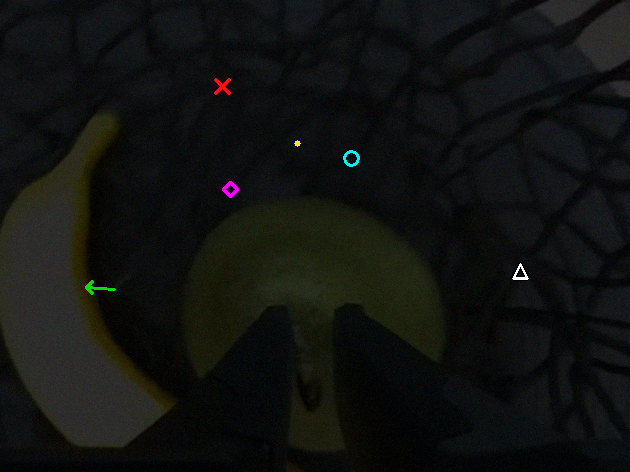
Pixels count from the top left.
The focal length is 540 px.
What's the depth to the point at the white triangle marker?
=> 8.7 inches
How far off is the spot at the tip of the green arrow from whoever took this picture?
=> 7.9 inches
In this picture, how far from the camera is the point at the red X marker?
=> 8.5 inches
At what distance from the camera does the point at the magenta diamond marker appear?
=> 8.8 inches
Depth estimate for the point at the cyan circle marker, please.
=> 8.6 inches
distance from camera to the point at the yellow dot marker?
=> 8.6 inches
